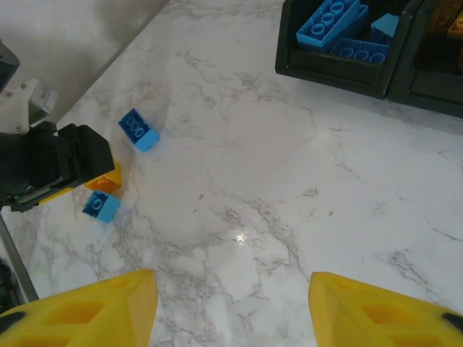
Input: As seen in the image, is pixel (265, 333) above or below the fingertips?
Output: Below.
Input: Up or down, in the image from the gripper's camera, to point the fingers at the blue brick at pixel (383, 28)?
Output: Up.
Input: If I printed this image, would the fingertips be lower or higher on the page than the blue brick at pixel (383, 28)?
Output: Lower.
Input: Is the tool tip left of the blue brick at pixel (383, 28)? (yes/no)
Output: Yes.
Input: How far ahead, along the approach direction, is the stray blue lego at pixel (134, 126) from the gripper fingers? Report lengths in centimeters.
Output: 30.1 centimeters.
